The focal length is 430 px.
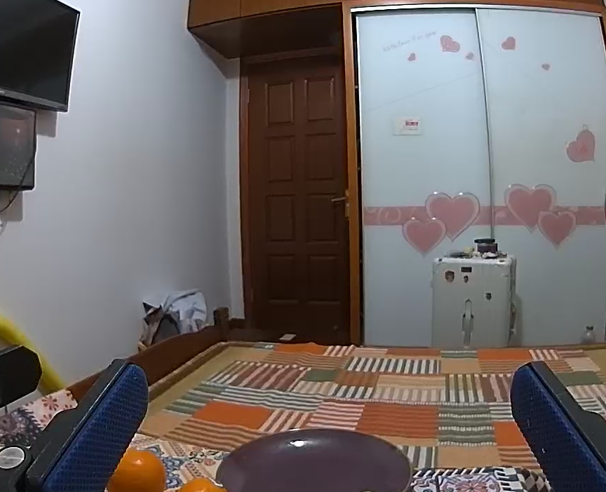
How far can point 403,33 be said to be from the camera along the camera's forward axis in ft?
7.19

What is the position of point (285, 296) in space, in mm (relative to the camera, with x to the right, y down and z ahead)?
(-129, 358, 3101)

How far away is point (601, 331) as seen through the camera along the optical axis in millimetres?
1931

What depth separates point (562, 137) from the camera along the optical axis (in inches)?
77.63

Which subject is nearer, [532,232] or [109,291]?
[109,291]

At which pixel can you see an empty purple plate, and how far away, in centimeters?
(314,469), 43.3 centimeters

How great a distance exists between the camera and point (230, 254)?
3.19m

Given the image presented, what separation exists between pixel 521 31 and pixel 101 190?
2.34m

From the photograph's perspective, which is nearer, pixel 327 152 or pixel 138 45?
pixel 138 45

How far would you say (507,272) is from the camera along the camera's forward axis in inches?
68.33

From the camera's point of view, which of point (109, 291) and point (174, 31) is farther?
point (174, 31)

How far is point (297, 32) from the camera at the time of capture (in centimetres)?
263.6

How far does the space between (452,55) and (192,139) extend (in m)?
1.65

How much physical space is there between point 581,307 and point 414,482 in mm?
2091

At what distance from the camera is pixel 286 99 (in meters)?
3.02

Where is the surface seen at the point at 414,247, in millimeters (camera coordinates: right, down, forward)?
(592, 5, 2254)

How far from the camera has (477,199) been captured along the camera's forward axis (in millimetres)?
2140

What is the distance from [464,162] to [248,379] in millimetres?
1598
